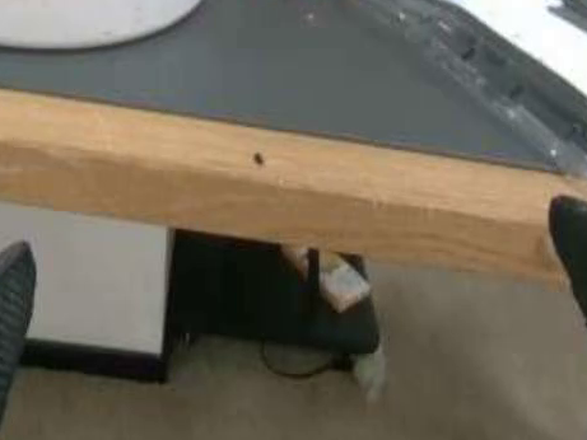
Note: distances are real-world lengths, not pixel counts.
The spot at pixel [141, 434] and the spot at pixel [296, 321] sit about 0.338 meters from each other.
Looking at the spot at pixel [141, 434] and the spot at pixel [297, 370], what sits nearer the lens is the spot at pixel [141, 434].
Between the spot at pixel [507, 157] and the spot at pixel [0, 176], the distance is 0.209 meters.
